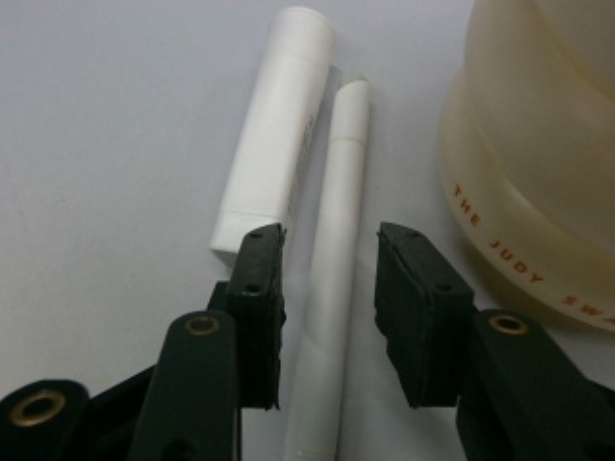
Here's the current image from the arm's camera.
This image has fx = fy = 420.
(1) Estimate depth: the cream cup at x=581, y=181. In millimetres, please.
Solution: 72 mm
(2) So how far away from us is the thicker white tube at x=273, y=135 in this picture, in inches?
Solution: 5.0 in
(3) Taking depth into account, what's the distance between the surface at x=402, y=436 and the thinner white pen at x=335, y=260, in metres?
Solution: 0.049 m
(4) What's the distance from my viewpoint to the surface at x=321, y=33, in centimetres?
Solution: 14.1 cm
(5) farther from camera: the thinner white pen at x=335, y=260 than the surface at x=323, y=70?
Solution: nope
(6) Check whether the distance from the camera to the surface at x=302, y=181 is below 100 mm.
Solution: nope
